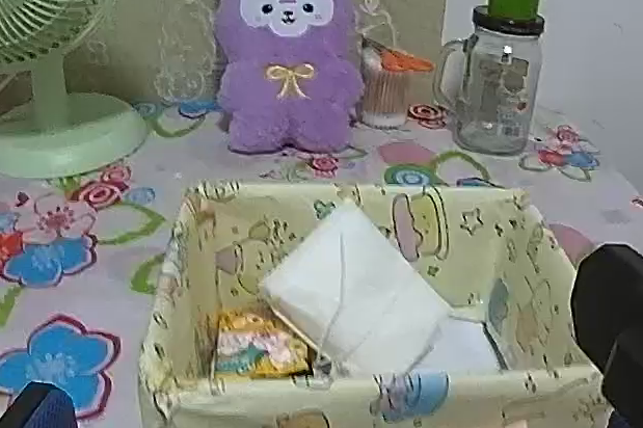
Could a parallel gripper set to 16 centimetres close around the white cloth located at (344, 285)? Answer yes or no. Yes
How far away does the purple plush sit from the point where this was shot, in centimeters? The depth is 58.2 centimetres.
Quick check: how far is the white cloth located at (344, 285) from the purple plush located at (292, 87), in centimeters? They're about 29.9 centimetres apart.
